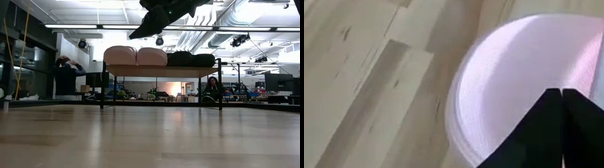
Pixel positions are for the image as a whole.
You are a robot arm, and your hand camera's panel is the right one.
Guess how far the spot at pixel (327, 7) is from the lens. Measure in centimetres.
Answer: 37
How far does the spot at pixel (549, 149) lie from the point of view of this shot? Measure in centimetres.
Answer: 7
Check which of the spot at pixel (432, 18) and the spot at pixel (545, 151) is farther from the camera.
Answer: spot at pixel (432, 18)
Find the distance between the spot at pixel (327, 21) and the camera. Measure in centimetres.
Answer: 37
